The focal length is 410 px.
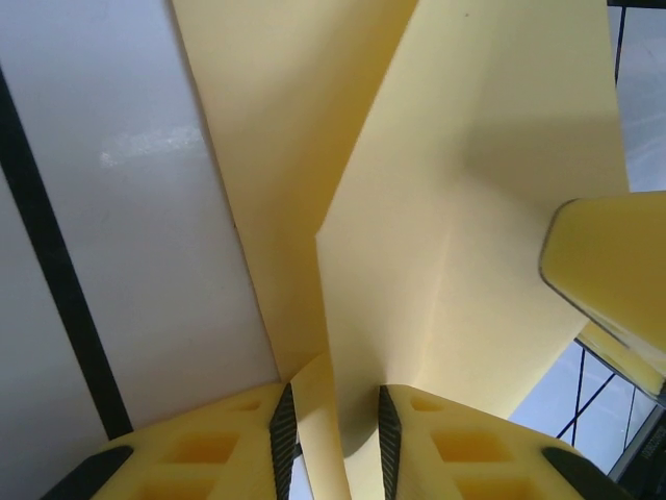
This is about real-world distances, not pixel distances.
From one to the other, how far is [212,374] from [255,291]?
0.018 meters

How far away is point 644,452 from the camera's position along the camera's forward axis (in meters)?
0.343

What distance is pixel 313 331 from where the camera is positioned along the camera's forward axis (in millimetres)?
96

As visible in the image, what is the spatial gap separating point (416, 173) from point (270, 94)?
45 mm

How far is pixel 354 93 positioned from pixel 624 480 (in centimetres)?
40.1

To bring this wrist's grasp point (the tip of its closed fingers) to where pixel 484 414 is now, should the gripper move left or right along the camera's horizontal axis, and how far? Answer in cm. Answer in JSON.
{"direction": "right", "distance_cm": 2.6}

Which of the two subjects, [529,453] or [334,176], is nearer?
[529,453]

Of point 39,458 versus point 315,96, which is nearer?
point 39,458

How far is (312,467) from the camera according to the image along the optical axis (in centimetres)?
10.8

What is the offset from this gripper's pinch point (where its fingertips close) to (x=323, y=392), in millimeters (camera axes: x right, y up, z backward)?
(-3, -1, -11)

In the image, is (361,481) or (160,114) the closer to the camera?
(160,114)

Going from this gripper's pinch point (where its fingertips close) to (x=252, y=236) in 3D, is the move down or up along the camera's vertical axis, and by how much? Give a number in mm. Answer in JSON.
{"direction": "up", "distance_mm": 37}

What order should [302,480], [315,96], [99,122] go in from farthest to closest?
[302,480] > [315,96] > [99,122]

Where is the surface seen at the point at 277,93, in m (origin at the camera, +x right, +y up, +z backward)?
(-0.010, 0.031, -0.080)

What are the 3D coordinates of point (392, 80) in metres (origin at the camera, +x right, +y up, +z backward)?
(0.014, 0.040, -0.096)

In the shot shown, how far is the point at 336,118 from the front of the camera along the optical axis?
9.0cm

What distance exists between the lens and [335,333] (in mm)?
99

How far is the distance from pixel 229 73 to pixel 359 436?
93mm

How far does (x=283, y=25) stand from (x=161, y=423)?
2.95 inches

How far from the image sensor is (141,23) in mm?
61

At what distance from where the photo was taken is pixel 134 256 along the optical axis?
0.068m

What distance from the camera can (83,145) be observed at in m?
0.060

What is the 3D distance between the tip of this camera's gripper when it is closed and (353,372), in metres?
0.012

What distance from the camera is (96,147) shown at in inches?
2.40

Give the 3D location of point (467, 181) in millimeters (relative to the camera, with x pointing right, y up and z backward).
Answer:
(38, 19, -113)

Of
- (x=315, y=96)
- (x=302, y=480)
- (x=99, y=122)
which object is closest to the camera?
(x=99, y=122)

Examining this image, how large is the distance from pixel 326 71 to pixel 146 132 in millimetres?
40
